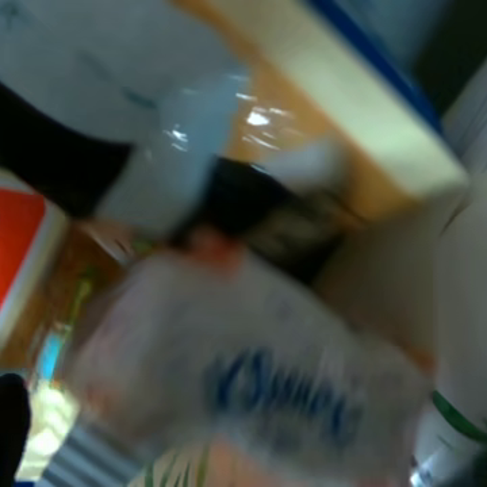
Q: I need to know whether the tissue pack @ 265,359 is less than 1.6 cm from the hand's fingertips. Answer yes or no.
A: No
